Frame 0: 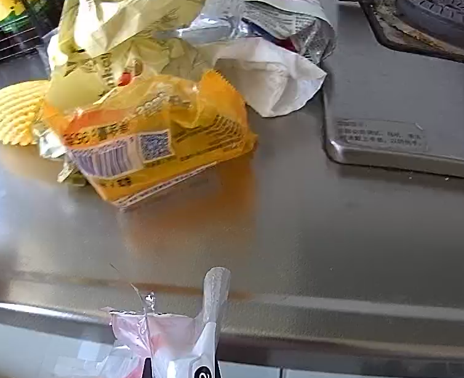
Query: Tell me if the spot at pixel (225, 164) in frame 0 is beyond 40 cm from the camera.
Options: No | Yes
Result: No
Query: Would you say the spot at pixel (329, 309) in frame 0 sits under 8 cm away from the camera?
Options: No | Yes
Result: No
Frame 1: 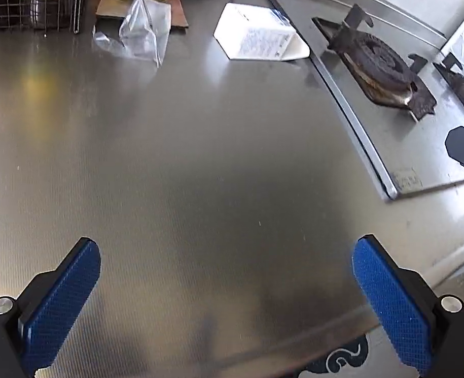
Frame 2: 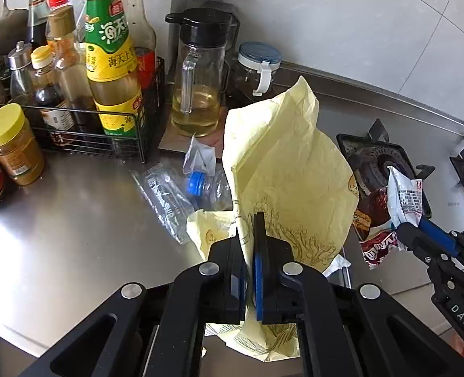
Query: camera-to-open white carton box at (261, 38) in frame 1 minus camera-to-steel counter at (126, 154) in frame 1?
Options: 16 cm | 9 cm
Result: 9 cm
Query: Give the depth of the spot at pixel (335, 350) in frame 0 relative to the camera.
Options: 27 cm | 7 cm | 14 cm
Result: 14 cm
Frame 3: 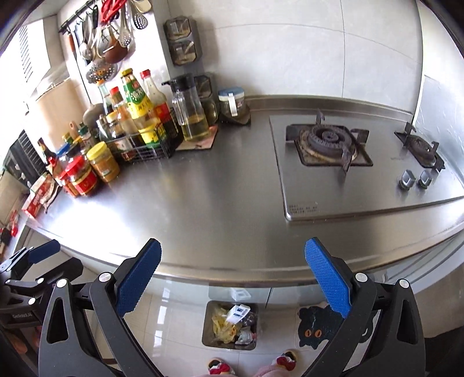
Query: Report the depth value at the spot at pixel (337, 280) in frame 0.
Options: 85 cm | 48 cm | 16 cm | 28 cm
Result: 16 cm
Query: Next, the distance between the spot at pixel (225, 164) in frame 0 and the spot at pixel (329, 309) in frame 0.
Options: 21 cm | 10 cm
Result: 10 cm
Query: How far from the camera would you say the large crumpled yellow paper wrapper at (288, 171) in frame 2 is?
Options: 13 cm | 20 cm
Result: 13 cm
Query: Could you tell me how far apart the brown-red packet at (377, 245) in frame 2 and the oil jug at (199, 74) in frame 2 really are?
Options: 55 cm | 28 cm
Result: 28 cm
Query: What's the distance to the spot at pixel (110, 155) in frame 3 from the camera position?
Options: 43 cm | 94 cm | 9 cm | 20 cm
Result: 43 cm
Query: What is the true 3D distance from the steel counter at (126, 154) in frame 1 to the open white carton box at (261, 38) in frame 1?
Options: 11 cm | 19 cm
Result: 19 cm
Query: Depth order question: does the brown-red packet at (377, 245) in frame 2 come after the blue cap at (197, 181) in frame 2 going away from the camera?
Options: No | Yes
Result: No
